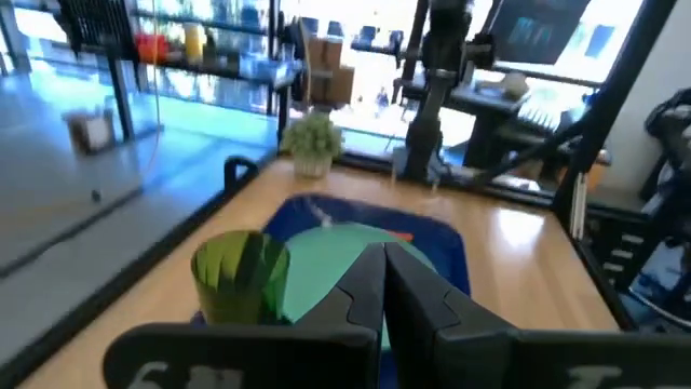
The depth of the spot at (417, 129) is 83.4cm.
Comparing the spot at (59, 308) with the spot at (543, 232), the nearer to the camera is the spot at (543, 232).
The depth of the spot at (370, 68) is 304.6cm.
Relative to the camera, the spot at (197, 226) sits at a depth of 61.3cm.
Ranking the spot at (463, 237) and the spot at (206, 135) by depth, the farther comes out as the spot at (206, 135).
